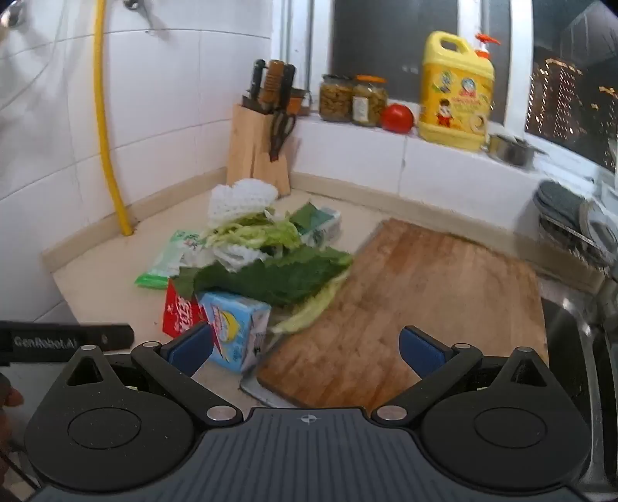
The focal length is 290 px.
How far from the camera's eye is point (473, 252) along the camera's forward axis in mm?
435

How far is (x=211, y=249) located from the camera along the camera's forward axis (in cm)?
36.6

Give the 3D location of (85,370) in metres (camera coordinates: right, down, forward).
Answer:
(-0.071, 0.034, 0.065)

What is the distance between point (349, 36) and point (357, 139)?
1.019 ft

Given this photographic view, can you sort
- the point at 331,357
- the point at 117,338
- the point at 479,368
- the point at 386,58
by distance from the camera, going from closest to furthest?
the point at 479,368, the point at 117,338, the point at 331,357, the point at 386,58

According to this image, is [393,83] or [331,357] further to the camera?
[393,83]

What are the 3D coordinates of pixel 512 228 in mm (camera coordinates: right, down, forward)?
(406, -69, 471)

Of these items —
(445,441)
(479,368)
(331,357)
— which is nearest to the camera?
(445,441)

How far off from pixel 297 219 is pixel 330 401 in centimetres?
26.3

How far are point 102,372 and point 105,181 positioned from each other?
0.558m

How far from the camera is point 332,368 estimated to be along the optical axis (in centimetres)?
25.9

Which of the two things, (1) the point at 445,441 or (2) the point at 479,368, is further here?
(2) the point at 479,368

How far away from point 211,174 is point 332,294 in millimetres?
525

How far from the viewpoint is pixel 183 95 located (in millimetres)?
528

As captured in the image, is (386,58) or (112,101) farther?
(386,58)

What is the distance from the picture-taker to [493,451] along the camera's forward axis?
3.9 centimetres

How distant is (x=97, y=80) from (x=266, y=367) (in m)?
0.552

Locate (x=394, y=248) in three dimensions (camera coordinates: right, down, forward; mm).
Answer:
(133, -23, 438)

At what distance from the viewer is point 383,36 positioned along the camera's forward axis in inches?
20.66

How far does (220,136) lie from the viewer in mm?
677

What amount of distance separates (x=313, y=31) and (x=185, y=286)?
2.400 ft

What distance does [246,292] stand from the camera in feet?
0.913

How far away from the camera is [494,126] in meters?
0.485
